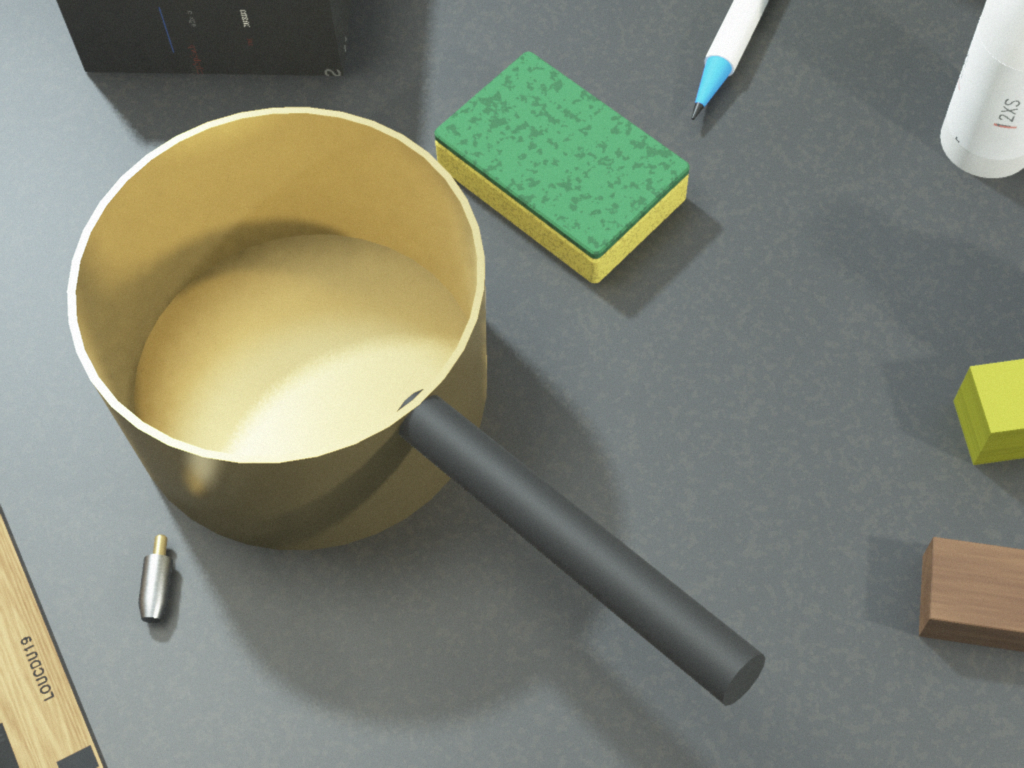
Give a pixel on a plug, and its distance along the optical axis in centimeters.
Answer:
[155, 582], 67.2 centimeters

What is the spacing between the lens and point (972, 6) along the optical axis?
0.825m

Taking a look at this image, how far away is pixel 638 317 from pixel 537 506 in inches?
7.28

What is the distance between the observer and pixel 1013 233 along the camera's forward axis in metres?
0.759

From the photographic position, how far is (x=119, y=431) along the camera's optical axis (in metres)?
0.720

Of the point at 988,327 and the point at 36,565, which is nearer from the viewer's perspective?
the point at 36,565

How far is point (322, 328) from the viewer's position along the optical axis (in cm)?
73.8

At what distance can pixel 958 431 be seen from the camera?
71.0 cm

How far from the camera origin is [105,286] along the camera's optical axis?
68.1 cm

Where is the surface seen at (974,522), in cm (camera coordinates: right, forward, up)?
(20.1, 68.9, -6.0)

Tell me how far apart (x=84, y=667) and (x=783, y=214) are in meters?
0.384

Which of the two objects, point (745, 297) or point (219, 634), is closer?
point (219, 634)

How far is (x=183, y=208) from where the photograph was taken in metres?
0.711

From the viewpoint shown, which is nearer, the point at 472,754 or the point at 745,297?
the point at 472,754

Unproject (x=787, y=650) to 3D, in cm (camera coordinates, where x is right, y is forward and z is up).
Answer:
(11.6, 66.4, -11.2)

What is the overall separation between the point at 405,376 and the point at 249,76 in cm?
19.8

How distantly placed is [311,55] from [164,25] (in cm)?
7.3

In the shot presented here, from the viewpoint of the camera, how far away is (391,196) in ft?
2.355
